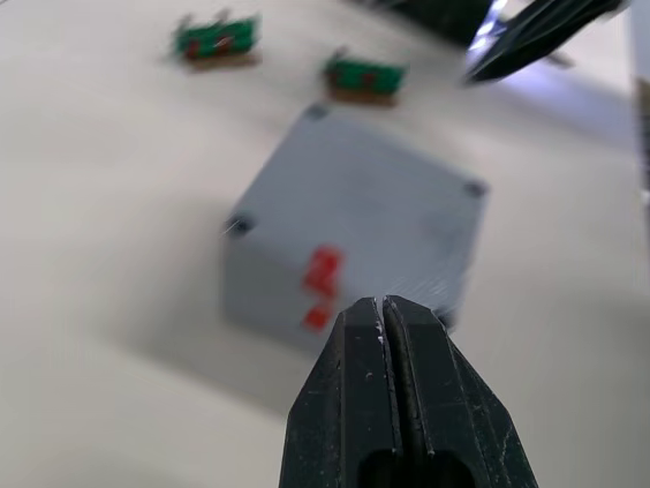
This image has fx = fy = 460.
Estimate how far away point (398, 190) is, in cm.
15.5
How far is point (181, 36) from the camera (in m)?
0.232
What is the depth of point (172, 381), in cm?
14.8
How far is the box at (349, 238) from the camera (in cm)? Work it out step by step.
Actual span ≈ 7.2 cm
Edge pixels: (243, 196), (464, 284)
Span in pixels = √((464 − 243)² + (284 − 196)²) = 238 px
Distance from the camera = focal length × actual span / span in pixels = 460 × 7.2 / 238 = 13.9 cm
